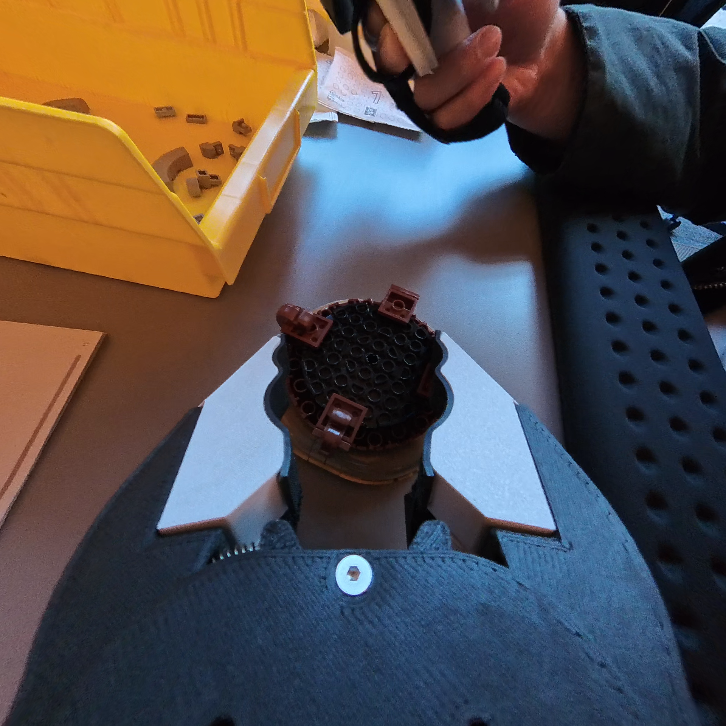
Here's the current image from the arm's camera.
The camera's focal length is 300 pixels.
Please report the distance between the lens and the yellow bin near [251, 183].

6.5 inches.

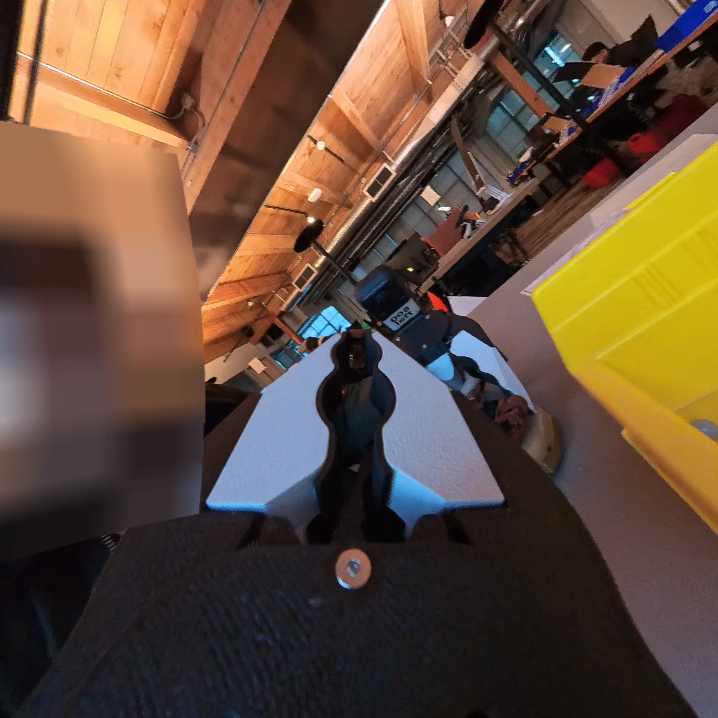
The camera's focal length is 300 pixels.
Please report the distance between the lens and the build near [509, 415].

8.5 inches.

